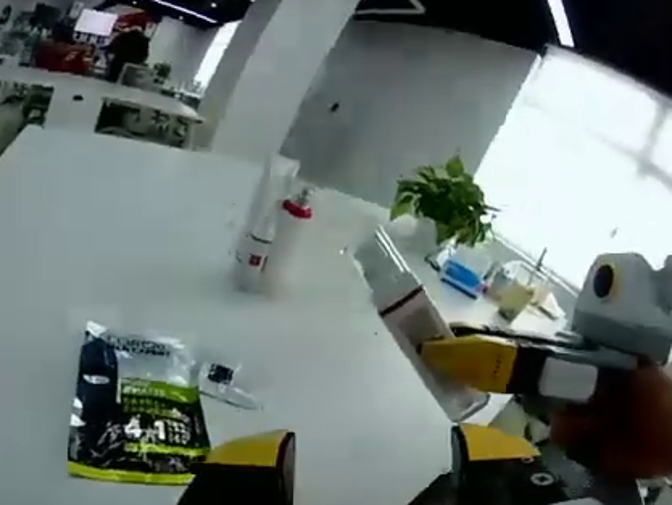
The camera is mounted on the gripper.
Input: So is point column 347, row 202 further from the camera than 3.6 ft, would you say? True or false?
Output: true
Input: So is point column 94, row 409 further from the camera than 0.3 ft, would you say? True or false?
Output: true
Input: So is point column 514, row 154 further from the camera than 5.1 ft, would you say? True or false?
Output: true
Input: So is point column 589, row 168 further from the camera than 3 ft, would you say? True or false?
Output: true
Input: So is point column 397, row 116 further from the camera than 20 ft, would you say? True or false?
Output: false
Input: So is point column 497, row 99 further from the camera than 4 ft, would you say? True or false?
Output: true
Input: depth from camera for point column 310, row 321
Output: 1.5 ft
